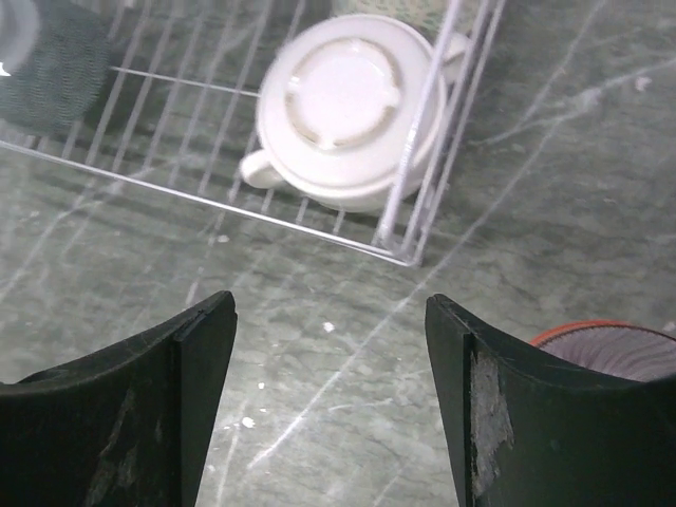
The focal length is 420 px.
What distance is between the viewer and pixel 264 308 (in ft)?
1.039

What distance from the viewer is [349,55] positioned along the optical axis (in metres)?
0.217

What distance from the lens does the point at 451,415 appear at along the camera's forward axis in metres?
0.117

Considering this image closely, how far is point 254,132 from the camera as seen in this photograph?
1.111ft

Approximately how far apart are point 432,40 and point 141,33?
0.955 feet

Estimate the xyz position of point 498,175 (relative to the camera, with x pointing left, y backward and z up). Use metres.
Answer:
(-0.105, -0.285, 0.051)

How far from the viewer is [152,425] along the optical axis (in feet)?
0.285

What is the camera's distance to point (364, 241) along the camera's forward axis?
0.303 metres

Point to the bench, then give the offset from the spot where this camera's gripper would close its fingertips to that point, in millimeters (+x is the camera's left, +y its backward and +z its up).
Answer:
(317,401), offset (17, -147, -92)

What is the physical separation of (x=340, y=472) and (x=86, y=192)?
32.5 centimetres

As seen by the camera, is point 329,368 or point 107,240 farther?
point 107,240

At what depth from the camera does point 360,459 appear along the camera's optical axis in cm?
28.4

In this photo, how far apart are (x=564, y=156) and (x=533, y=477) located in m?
0.257

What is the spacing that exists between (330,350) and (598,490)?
0.252 m

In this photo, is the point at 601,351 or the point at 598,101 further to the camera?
the point at 598,101

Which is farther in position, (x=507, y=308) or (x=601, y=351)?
(x=507, y=308)

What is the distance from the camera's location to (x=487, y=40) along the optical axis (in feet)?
0.958

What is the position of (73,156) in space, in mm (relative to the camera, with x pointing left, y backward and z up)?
(256, -386, 88)
